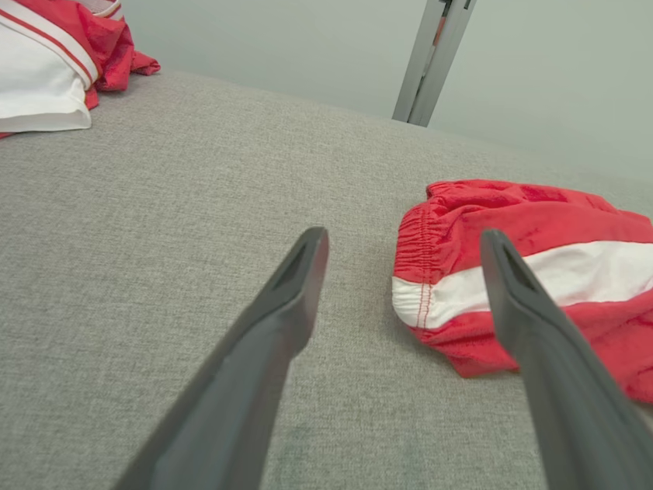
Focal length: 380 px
The actual distance between pixel (x=10, y=59) and pixel (x=550, y=447) is close to 34.6 cm.
The actual distance between pixel (x=249, y=5) and pixel (x=616, y=310) is close to 64.3 cm.
The actual distance between pixel (x=304, y=249) and pixel (x=67, y=384) is close to 12.6 cm.
The distance from the camera to pixel (x=10, y=59) is 25.9 cm.
The distance from the camera to pixel (x=214, y=319) is 19.0 cm.
Of pixel (x=550, y=447) and pixel (x=67, y=384), the one farther from the camera is pixel (x=67, y=384).
